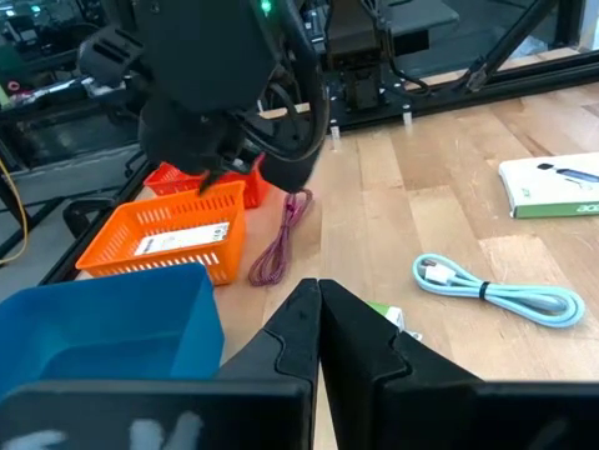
Question: please estimate depth for the white plug near (438, 274)
I need it in cm.
Answer: 31.7 centimetres.

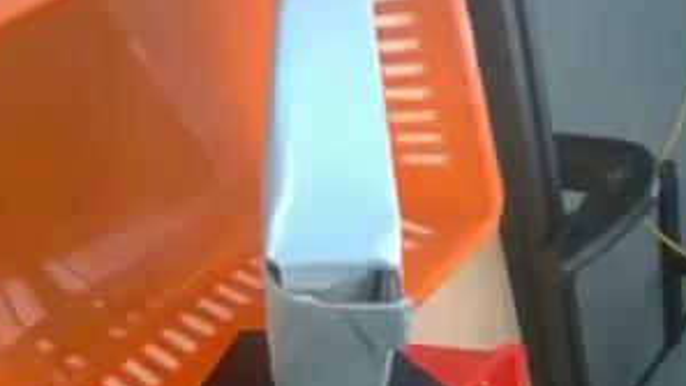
Question: please estimate depth for the spot at (15, 218)
I need it in cm.
Answer: 17.2 centimetres.

